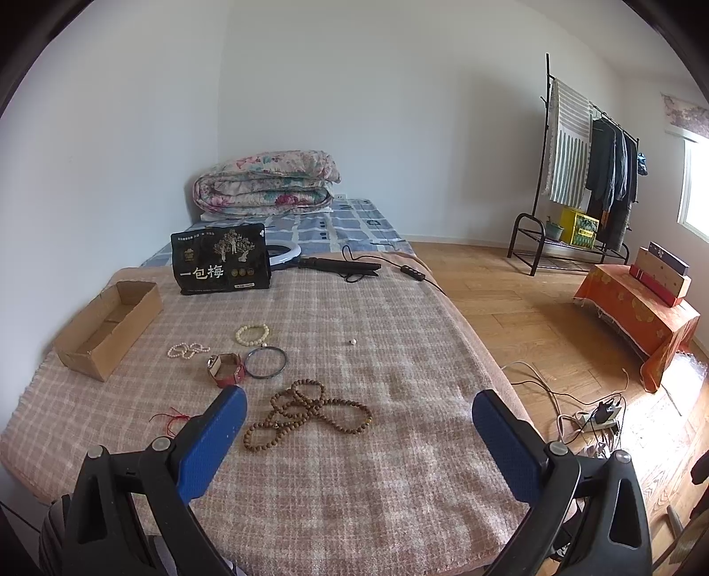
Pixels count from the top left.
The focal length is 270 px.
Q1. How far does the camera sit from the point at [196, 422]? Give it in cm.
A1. 7.7 cm

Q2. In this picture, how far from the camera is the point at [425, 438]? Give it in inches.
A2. 11.8 in

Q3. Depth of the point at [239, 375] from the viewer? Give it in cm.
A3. 36.4 cm

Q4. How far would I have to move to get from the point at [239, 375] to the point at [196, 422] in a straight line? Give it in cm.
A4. 31.5 cm

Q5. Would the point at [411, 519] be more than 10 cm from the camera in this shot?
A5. yes

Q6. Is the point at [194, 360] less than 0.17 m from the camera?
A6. no

